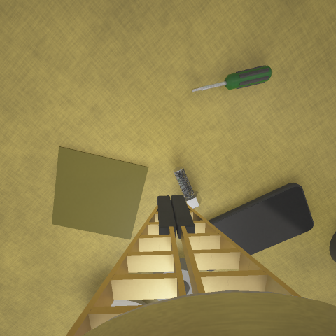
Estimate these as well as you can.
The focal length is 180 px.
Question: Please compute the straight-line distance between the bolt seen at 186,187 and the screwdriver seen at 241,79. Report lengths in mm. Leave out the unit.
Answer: 112

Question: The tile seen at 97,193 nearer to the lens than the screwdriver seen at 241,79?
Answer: no

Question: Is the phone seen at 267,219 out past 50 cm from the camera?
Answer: no

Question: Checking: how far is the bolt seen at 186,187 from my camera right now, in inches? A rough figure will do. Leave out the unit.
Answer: 7

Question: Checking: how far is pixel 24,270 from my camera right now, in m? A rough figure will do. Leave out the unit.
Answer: 0.22

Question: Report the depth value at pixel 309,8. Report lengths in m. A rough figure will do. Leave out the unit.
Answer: 0.17

